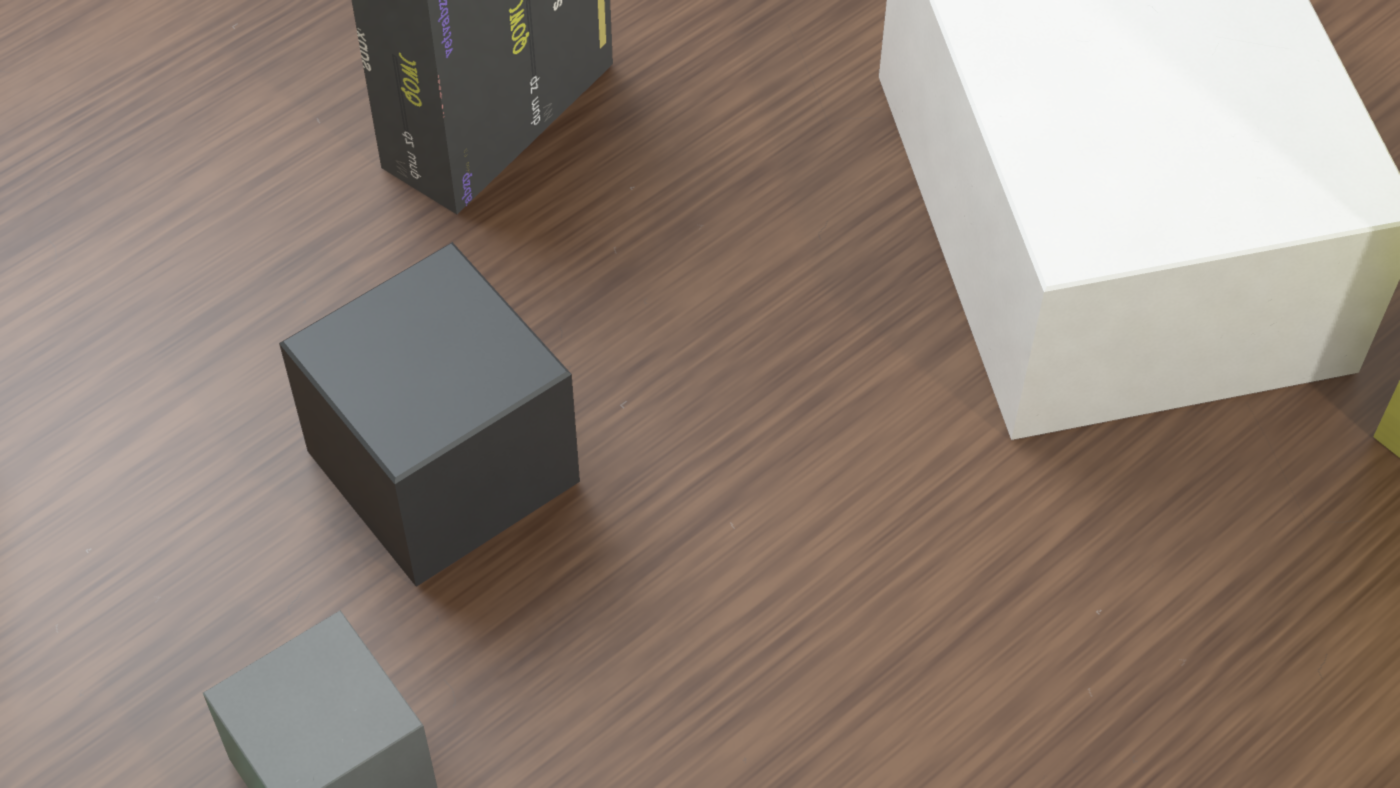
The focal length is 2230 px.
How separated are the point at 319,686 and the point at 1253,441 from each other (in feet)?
0.77

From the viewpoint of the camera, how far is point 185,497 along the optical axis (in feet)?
1.76

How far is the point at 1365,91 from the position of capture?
2.000 feet

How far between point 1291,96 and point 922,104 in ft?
0.31

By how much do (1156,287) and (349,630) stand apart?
0.20 m

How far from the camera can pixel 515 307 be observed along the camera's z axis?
1.861ft

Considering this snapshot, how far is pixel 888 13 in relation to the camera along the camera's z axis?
587 millimetres

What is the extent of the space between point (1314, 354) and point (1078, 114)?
0.09 metres

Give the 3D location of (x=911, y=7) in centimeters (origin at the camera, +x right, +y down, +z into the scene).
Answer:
(5.3, -9.8, 56.2)

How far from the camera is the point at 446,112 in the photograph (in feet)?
1.81

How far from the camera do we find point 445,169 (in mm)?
570

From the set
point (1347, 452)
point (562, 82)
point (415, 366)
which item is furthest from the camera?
point (562, 82)

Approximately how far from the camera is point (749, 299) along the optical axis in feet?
1.87

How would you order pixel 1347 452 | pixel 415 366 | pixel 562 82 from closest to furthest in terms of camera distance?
1. pixel 415 366
2. pixel 1347 452
3. pixel 562 82

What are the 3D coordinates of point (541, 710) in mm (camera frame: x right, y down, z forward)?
(-36, 72, 504)

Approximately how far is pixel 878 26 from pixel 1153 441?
15.1cm

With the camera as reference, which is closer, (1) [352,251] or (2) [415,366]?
(2) [415,366]

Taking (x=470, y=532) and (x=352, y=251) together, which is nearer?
(x=470, y=532)

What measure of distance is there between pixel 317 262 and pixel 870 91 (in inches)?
6.18

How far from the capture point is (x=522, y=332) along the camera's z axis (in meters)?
0.51

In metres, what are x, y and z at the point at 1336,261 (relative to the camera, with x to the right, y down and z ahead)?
(0.146, -0.030, 0.511)

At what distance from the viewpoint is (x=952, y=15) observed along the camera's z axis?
54.0 cm

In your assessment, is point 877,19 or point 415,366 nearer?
point 415,366
